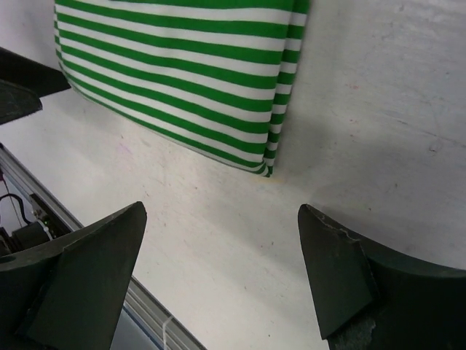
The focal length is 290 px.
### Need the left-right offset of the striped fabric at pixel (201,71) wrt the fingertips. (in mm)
left 10

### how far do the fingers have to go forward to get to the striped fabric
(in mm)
47

